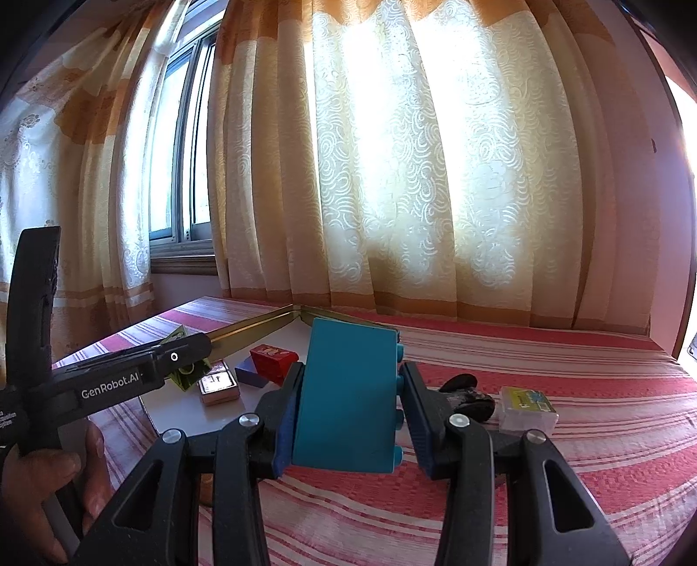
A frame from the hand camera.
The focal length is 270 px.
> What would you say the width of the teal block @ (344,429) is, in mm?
Approx. 37 millimeters
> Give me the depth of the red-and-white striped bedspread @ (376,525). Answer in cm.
Approx. 13.2 centimeters
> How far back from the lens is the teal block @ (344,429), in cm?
Approx. 9.1 centimeters
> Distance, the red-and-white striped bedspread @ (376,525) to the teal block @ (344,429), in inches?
Approx. 4.5 inches
